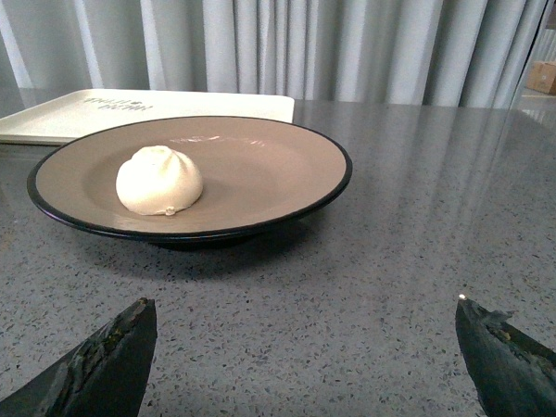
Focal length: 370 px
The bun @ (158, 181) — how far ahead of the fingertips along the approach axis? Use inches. approx. 5.4 in
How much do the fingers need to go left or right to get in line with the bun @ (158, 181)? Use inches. 3.0 in to the left
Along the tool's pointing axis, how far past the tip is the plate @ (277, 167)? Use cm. approx. 21.5 cm
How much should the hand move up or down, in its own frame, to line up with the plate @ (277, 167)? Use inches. 1.6 in down
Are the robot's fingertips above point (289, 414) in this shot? yes
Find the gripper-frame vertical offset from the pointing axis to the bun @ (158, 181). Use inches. 0.8 in down
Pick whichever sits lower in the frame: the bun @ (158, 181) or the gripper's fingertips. the gripper's fingertips
